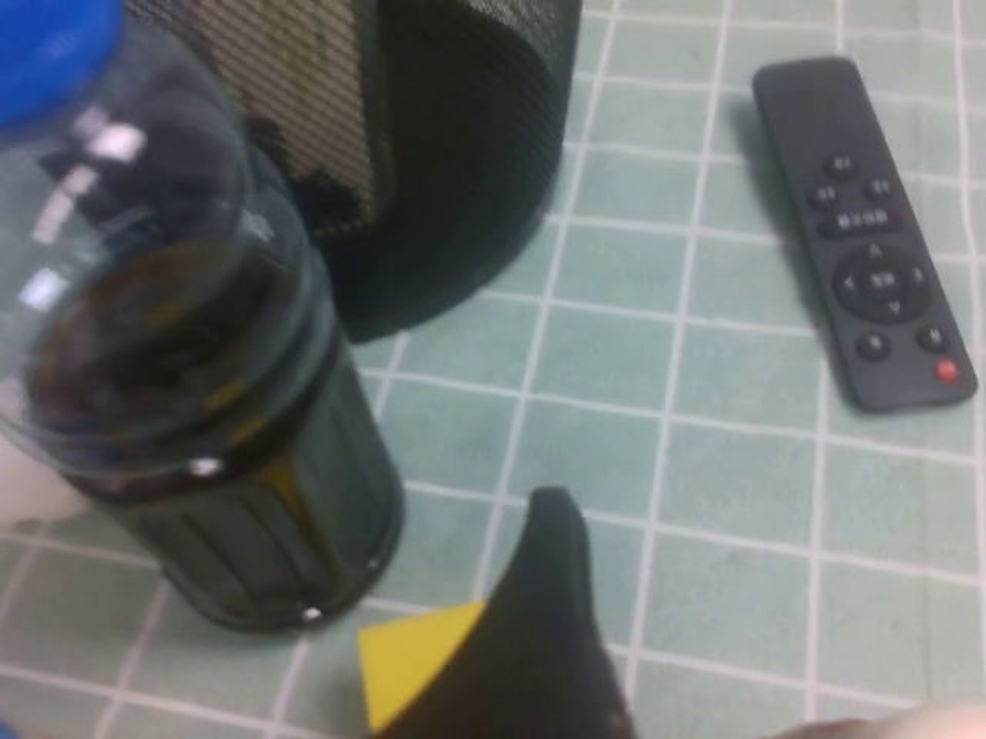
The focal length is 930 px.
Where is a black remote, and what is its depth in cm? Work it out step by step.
Location: (895, 331)
Edges: (809, 254), (914, 214)
Span in pixels = √((914 - 809)² + (254 - 214)²) = 112 px
Actual span ≈ 4.1 cm
Depth = focal length · actual span / span in pixels = 930 · 4.1 / 112 = 34.0 cm
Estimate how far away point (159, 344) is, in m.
0.160
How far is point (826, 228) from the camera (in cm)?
33.8
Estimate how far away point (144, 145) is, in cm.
14.1
